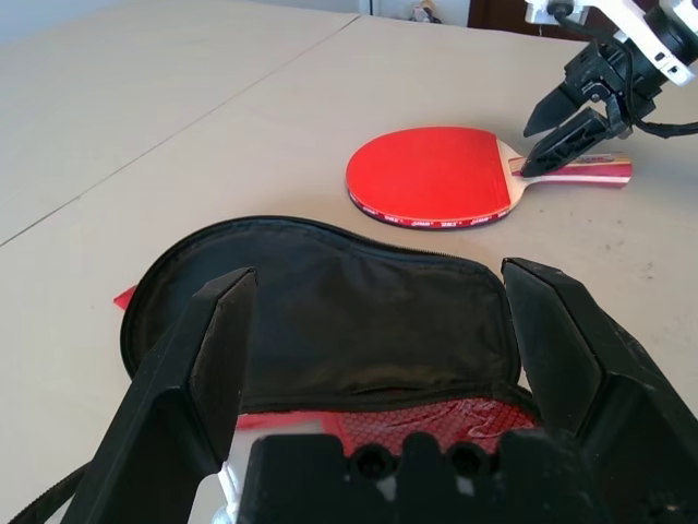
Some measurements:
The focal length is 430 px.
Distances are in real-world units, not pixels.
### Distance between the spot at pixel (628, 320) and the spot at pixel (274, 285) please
248 mm

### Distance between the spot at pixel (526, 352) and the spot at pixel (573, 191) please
342 mm

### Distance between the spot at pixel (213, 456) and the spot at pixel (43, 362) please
259 mm

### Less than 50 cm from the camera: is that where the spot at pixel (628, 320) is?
Yes

